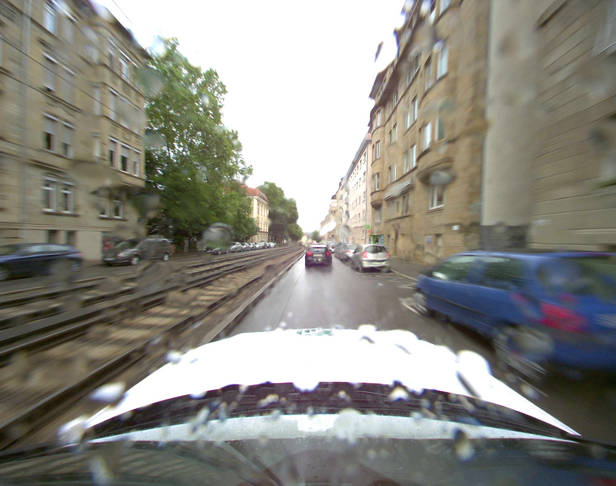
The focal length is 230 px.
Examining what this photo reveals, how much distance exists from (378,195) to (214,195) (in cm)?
2052

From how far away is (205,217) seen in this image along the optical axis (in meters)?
24.2

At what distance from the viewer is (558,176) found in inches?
253

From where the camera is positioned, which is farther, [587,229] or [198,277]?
[198,277]

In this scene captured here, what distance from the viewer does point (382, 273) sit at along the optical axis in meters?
11.7

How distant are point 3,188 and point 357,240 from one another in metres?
35.0

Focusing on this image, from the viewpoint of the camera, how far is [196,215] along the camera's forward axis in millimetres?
22979

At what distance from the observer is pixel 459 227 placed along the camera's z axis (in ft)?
35.3

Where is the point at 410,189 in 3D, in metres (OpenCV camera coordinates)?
(6.95, -3.67, 16.32)

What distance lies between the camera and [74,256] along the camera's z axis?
11111 millimetres

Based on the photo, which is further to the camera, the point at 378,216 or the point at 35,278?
the point at 378,216

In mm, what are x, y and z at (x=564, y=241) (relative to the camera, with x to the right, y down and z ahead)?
(6824, -5, 6246)

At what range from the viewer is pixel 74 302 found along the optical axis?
593 centimetres

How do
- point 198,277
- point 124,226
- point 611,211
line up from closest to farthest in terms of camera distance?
point 611,211
point 198,277
point 124,226

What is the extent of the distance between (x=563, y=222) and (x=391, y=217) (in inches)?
581

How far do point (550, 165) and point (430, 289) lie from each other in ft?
19.4

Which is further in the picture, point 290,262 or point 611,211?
point 290,262

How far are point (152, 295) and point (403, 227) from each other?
1606cm

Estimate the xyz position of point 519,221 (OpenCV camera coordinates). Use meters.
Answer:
(9.17, -0.86, 10.20)

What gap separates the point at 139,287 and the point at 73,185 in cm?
1457

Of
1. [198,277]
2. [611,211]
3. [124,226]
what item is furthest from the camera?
[124,226]

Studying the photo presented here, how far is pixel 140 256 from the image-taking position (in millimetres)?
15197

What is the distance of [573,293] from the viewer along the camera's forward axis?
2387 millimetres
